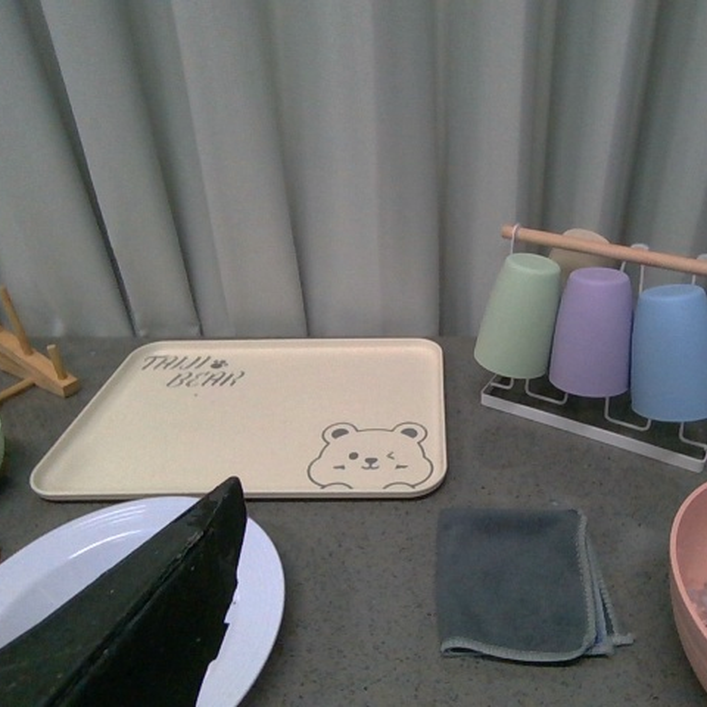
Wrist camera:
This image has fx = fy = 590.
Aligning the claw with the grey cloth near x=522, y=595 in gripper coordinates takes 61 millimeters to the right and 289 millimeters down.
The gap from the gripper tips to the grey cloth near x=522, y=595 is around 360 millimeters.
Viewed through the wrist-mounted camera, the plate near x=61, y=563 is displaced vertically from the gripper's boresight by 271 millimeters down.
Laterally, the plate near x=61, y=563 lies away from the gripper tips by 276 millimeters to the left.
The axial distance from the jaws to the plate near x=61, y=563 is 216 millimeters.
